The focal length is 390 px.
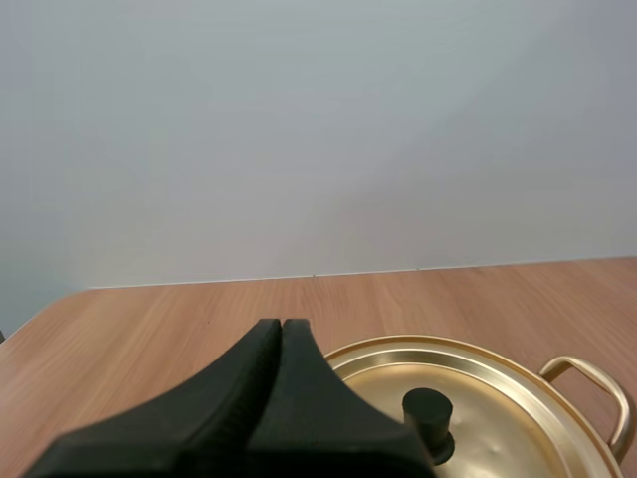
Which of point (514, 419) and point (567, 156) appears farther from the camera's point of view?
point (567, 156)

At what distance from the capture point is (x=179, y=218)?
1.577 ft

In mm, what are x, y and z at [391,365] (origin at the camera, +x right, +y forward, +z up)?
(43, 254, -84)

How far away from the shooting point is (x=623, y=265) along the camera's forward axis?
0.49 m

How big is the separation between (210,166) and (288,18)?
181 mm

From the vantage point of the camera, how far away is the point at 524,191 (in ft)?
1.56

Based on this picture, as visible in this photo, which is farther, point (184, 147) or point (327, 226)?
point (327, 226)

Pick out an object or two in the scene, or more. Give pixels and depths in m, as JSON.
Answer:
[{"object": "lid", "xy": [477, 398], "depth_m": 0.222}]

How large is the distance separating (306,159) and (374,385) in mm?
286

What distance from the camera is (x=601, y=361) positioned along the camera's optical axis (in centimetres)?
33.6

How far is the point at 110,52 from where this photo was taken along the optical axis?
39.7 cm

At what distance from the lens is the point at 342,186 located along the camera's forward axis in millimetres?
468

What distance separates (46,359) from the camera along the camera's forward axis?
1.268 ft

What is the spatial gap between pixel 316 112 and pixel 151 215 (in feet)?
0.78

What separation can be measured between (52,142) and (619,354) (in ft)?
2.04

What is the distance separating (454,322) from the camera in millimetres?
404

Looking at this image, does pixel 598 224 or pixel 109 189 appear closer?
pixel 109 189

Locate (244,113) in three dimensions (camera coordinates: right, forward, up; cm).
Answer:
(-9.0, 42.8, 13.9)
